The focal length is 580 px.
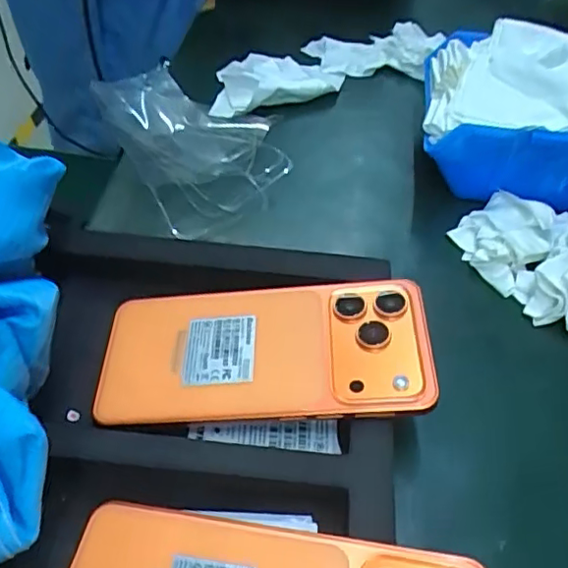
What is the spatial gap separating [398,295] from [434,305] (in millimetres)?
67

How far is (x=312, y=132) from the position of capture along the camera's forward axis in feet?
1.423

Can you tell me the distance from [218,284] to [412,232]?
15.5cm

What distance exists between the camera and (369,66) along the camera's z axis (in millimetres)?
500

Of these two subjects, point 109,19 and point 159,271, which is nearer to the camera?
point 159,271

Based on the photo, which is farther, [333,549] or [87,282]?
[87,282]

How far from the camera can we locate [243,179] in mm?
412

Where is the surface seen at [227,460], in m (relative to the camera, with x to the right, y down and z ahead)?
(-0.025, 0.078, 0.259)

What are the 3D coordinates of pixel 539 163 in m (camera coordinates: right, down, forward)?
(0.161, -0.076, 0.369)

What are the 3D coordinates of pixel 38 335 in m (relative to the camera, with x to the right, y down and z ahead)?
(-0.104, 0.022, 0.248)

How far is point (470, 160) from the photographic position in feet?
1.234

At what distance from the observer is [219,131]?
437mm

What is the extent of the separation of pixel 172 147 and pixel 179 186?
0.051m

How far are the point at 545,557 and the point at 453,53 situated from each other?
0.326 m

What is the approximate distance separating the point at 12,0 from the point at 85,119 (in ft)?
0.555

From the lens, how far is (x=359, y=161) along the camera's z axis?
432mm

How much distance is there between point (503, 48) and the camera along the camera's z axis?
40.1 cm

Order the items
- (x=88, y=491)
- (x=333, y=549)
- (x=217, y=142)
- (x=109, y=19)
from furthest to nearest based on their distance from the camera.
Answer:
(x=109, y=19)
(x=217, y=142)
(x=88, y=491)
(x=333, y=549)

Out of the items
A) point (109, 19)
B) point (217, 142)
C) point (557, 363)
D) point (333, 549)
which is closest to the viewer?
point (333, 549)

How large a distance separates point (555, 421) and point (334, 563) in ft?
0.488

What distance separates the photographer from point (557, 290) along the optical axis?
33.2 centimetres

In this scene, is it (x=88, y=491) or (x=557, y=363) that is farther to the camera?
(x=557, y=363)

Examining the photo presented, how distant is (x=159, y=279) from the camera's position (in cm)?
32.8
